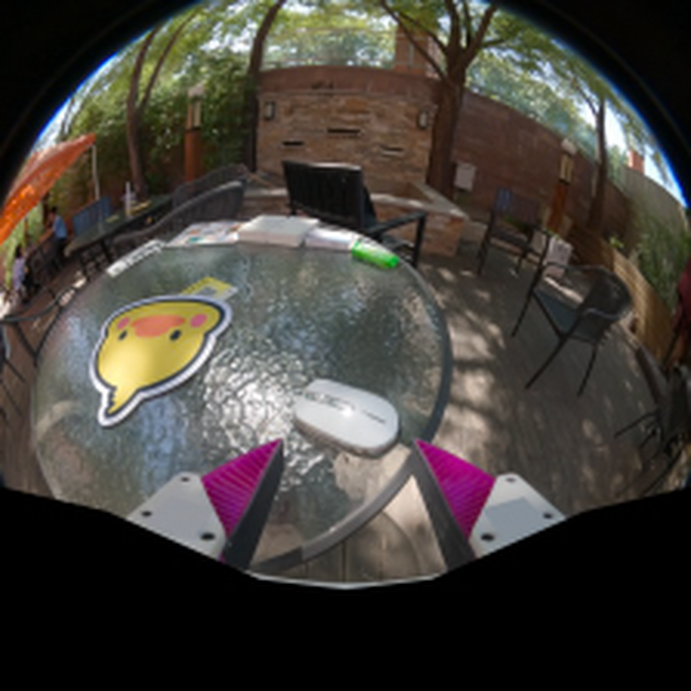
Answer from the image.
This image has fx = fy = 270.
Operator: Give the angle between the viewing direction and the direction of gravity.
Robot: about 47°
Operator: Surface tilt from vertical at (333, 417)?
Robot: about 76°
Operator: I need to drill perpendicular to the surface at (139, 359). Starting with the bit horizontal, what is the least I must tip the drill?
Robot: about 90°
